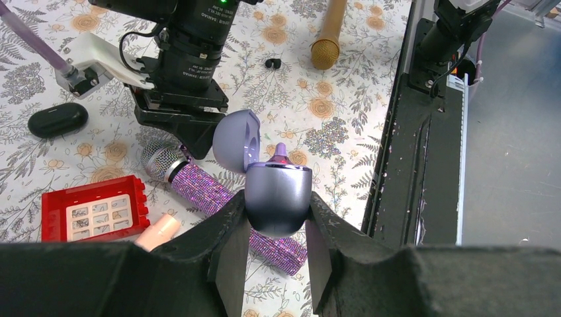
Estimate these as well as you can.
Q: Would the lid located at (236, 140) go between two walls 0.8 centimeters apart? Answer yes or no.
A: no
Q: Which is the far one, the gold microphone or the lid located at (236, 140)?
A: the gold microphone
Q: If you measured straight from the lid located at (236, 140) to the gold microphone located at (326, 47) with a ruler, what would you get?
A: 40.4 centimeters
